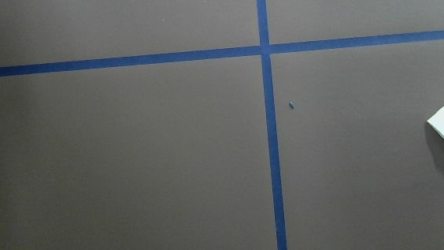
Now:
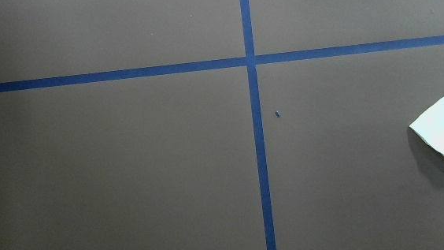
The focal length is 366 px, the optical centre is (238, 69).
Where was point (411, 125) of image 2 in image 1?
[429, 120]
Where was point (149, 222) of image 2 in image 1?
[157, 213]
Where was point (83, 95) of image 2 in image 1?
[91, 81]
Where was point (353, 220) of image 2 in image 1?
[366, 216]
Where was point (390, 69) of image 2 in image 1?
[409, 61]
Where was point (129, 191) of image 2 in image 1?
[137, 180]
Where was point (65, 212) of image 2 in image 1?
[71, 201]
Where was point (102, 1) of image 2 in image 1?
out of view
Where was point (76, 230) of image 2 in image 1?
[82, 219]
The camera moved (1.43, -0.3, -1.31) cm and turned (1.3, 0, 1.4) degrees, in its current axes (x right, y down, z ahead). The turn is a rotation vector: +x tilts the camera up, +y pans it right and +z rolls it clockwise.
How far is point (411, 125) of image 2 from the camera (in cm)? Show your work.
Match in image 1: (429, 120)
Lens distortion: small
Without the rotation = (429, 120) rotated by (-1.3, 0, -1.4) degrees = (431, 124)
Parallax in x = 431 - 411 = 20 px
Pixels from centre = 431 - 238 = 193 px
Depth = (focal length · move right - pixels from centre · move ahead) / parallax = (366 · 1.43 - 193 · (-1.31)) / 20 = (523.38 - (-252.83)) / 20 = 776.21 / 20 = 38.8 cm
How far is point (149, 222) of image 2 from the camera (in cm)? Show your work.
Match in image 1: (157, 213)
Lens distortion: small
Without the rotation = (157, 213) rotated by (-1.3, 0, -1.4) degrees = (160, 225)
Parallax in x = 160 - 149 = 11 px
Pixels from centre = 160 - 238 = -78 px
Depth = (focal length · move right - pixels from centre · move ahead) / parallax = (366 · 1.43 - (-78) · (-1.31)) / 11 = (523.38 - 102.18) / 11 = 421.2 / 11 = 38.3 cm
